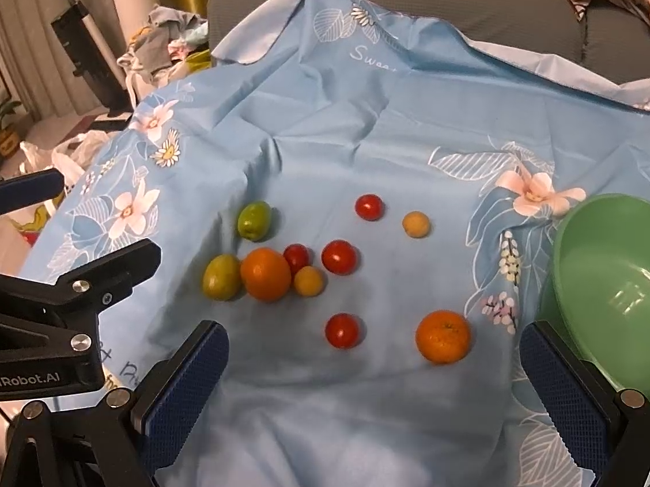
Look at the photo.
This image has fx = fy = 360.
the red tomato at pixel (339, 258) grasp width ... 3.2 centimetres.
the green bowl at pixel (637, 295) camera distance ... 28.2 centimetres.
distance from camera to the blue cloth at pixel (368, 459) ... 21.0 centimetres.
